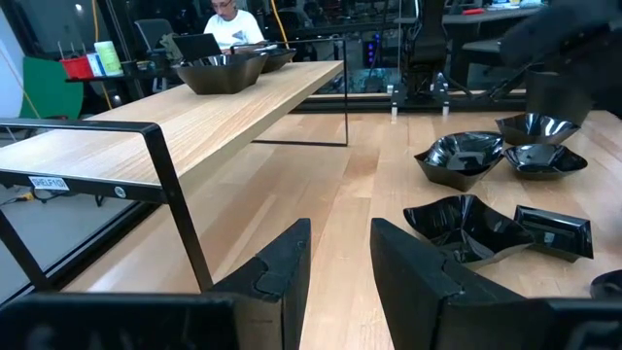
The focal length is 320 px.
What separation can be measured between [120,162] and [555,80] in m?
0.574

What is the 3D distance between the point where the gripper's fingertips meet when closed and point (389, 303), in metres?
0.029

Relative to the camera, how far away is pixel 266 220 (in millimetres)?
383

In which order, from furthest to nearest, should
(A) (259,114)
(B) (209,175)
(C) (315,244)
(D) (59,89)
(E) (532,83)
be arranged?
(D) (59,89) → (E) (532,83) → (C) (315,244) → (A) (259,114) → (B) (209,175)

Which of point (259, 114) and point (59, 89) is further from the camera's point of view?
point (59, 89)

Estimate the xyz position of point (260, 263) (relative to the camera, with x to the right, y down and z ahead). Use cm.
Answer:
(-1.2, 1.9, 7.0)

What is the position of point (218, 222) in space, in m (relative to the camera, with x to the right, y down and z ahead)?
(-0.118, 0.055, 0.389)

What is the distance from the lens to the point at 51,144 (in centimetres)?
25.2

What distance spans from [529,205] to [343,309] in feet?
0.845

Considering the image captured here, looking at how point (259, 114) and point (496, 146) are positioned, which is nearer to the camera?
point (259, 114)

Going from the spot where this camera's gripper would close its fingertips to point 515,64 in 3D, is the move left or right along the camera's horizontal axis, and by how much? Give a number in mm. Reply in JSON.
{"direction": "right", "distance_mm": 146}

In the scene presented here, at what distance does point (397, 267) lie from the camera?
0.081 meters

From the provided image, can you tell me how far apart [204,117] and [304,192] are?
18.9 cm

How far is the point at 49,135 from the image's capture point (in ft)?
0.890

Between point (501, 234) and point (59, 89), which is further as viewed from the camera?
point (59, 89)

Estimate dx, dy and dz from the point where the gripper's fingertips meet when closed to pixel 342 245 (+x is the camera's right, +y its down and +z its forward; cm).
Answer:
(2.0, 5.1, 21.9)

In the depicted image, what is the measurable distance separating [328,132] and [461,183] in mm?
306

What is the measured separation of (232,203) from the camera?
0.427 m

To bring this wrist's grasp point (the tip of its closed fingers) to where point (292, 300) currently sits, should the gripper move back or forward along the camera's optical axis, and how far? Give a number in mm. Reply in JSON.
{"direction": "back", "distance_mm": 44}

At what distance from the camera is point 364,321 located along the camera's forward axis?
245 mm

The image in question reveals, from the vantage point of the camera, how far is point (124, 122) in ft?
0.541

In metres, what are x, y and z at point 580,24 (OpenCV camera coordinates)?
(0.176, -0.101, 0.206)

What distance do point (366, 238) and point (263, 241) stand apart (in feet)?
0.367

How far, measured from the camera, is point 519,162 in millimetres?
410

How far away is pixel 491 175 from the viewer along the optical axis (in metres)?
0.428

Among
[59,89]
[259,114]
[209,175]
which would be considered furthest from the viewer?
[59,89]

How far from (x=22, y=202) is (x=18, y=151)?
2.502 m
